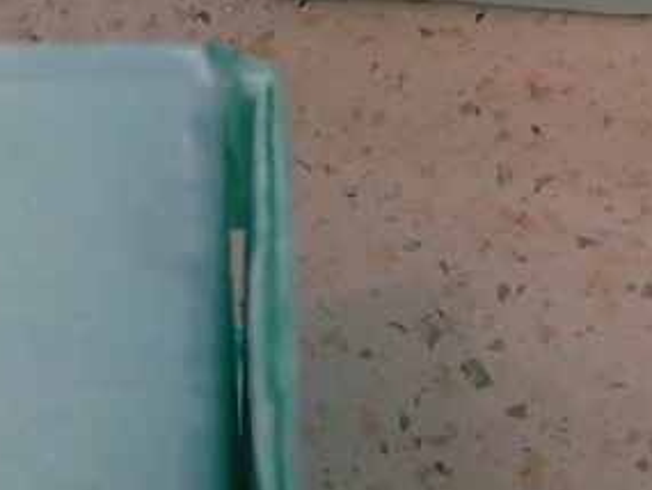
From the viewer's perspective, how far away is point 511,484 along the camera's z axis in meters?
0.133

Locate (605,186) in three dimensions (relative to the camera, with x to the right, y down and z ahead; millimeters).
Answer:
(41, -9, 138)

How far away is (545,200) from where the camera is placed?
0.138 meters

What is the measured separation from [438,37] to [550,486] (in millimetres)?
69

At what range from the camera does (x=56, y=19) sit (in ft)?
0.479

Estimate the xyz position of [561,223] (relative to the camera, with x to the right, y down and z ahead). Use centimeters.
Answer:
(3.5, -0.3, 13.8)

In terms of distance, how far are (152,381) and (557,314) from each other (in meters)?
0.088

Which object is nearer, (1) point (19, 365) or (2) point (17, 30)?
(1) point (19, 365)

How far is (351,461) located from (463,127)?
53 millimetres

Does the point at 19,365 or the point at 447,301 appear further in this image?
the point at 447,301

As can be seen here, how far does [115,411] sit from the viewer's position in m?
0.059

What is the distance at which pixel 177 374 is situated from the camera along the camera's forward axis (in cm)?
6.1

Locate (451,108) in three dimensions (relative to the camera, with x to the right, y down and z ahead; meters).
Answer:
(0.019, -0.021, 0.141)

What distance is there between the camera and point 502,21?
0.142 m

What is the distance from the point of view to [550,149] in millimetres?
139

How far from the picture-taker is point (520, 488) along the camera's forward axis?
13.3 cm

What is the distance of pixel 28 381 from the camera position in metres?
0.059

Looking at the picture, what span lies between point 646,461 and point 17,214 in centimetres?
10.3

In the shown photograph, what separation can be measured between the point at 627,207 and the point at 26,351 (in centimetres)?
10.2
